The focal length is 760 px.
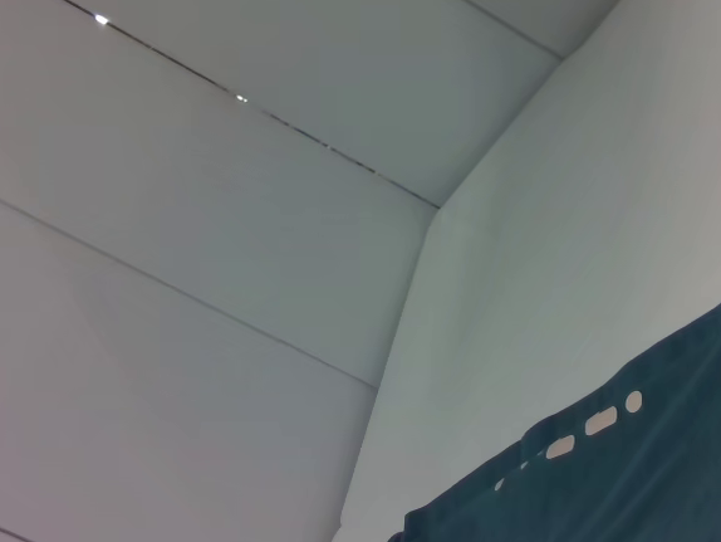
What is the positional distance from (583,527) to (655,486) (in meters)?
0.07

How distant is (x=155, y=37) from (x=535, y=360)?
888 mm

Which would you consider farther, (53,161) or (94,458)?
(53,161)

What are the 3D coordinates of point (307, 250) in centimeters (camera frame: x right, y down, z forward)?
(-8.7, -3.3, 124.0)

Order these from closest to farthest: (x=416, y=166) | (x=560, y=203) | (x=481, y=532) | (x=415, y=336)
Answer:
(x=481, y=532) < (x=560, y=203) < (x=415, y=336) < (x=416, y=166)

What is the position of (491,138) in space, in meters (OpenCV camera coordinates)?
(0.210, -0.212, 1.219)

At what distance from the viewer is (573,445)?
1.774ft

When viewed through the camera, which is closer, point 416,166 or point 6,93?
point 6,93

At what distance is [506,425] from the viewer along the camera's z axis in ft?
2.19

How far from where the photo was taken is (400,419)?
971mm

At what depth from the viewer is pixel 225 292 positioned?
1150 mm

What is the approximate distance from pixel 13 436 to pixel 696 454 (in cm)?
80.8

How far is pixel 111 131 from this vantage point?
120.4 centimetres

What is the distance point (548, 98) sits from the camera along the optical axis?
106.0 centimetres

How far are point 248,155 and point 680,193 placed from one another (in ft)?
2.72

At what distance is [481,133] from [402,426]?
514 mm

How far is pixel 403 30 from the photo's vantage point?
111.4 centimetres

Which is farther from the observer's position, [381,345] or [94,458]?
[381,345]

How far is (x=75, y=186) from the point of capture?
1144mm

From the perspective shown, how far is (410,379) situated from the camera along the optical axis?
101.7 centimetres

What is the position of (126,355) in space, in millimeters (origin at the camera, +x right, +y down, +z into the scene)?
(-320, 115, 1048)

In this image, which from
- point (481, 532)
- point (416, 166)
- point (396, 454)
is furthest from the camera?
point (416, 166)

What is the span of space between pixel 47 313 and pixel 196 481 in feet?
0.99
